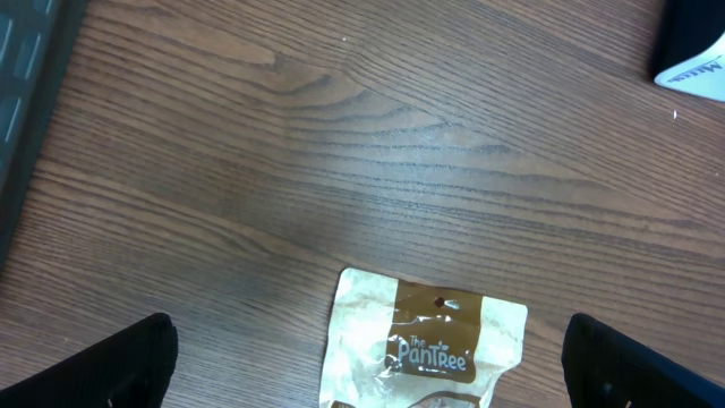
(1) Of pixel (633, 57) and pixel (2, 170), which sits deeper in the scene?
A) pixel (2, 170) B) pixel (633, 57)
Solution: B
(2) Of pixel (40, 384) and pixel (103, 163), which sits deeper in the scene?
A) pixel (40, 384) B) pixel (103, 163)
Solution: B
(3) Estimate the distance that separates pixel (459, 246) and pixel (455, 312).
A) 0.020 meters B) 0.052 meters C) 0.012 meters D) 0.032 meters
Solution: B
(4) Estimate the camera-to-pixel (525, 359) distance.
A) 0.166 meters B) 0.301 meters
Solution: B
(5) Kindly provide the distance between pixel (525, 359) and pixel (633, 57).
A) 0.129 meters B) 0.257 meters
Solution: B
